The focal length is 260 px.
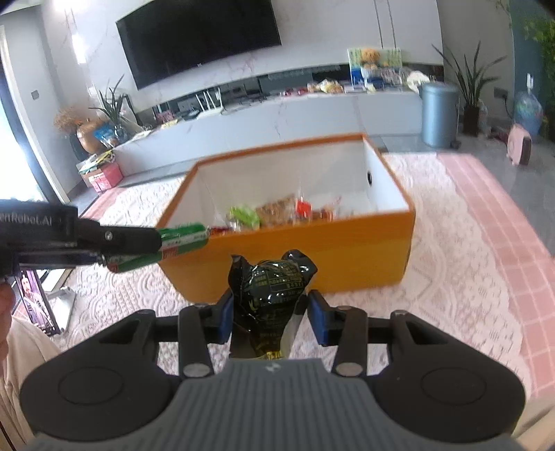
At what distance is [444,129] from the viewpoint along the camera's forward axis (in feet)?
4.00

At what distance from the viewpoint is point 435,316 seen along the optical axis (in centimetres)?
23.0

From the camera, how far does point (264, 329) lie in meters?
0.12

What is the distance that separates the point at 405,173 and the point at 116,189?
796 mm

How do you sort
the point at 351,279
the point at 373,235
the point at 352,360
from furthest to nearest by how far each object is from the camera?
the point at 351,279
the point at 373,235
the point at 352,360

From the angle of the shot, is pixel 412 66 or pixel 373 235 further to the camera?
pixel 412 66

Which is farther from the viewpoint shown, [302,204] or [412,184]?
[412,184]

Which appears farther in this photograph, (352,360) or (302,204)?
(302,204)

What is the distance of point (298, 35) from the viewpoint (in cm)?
136.1

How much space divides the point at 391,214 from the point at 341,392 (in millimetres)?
205

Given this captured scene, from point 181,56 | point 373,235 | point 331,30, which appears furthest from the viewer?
point 181,56

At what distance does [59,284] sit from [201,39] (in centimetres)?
171.5

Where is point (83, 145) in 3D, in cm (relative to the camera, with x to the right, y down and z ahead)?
(-177.0, -81.9, 183.6)

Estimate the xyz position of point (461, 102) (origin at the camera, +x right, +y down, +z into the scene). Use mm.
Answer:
(1347, -945, 1325)

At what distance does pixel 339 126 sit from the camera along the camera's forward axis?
1.55 meters

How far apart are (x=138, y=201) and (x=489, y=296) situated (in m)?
0.72

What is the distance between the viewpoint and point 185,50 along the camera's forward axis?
141.2cm

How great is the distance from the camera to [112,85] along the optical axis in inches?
65.51

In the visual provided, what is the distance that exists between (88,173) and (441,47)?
3.01 m

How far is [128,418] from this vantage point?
0.118 feet

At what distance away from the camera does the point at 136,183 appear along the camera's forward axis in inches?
73.17

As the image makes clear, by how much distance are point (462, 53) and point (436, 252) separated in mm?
1944

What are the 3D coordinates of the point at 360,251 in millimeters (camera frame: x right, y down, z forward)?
(87, 18, 252)
